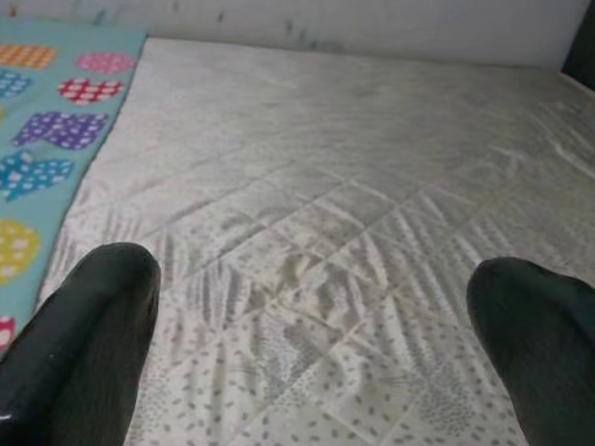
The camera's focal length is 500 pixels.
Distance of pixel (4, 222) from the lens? Its depth is about 62.1 centimetres.
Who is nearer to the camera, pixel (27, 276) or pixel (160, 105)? Pixel (27, 276) is in front.
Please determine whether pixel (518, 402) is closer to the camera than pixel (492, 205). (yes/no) Yes.
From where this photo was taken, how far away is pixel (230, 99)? Estimated at 105.4 centimetres.
